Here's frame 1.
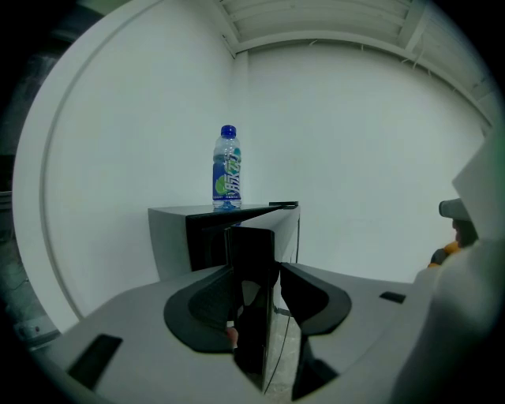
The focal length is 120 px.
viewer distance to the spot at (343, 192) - 672 mm.
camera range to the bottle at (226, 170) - 258 mm.
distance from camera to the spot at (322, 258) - 726 mm.
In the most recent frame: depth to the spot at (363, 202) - 627 mm.
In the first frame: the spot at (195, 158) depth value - 571 mm.
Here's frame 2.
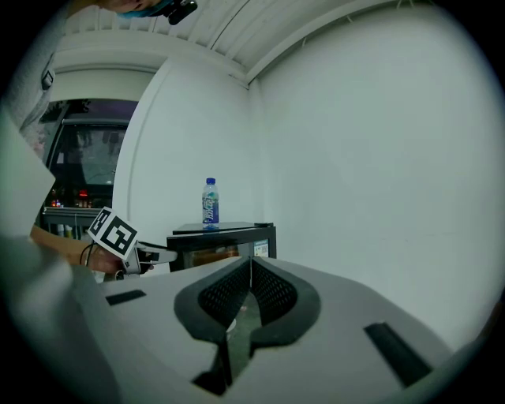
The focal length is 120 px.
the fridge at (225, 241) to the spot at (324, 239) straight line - 598 mm.
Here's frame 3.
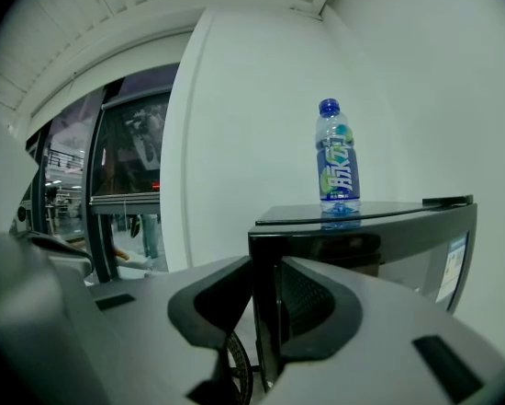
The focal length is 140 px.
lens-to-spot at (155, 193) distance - 740 mm.
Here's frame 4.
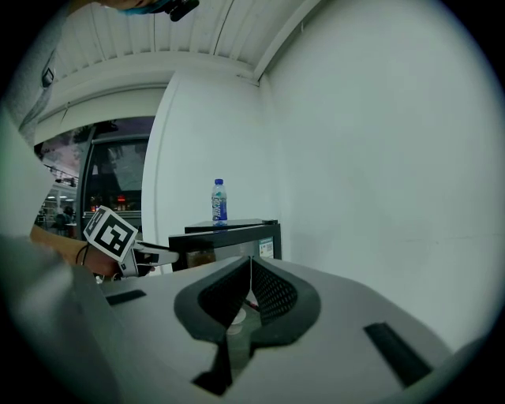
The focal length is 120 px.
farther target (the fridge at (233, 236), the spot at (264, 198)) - The spot at (264, 198).
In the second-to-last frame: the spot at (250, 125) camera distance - 528 mm.
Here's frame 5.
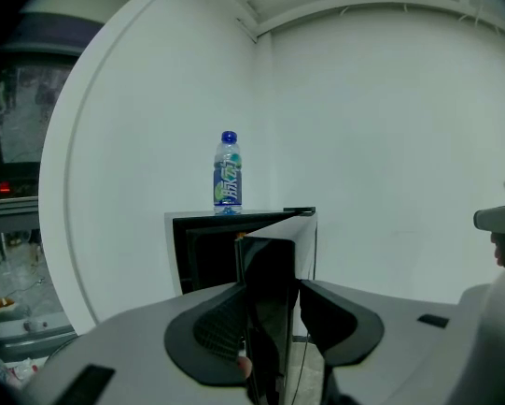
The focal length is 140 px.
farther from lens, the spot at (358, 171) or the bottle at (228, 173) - The spot at (358, 171).
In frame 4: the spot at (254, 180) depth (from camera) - 997 mm.
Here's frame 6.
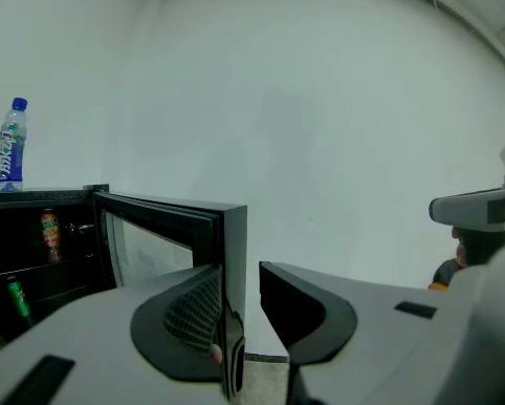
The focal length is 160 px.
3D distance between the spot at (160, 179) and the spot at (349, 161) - 841 mm.
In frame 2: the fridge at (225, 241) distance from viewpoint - 365 mm.
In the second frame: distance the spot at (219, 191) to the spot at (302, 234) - 669 mm.
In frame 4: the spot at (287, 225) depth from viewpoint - 908 mm.
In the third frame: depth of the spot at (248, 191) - 533 mm.
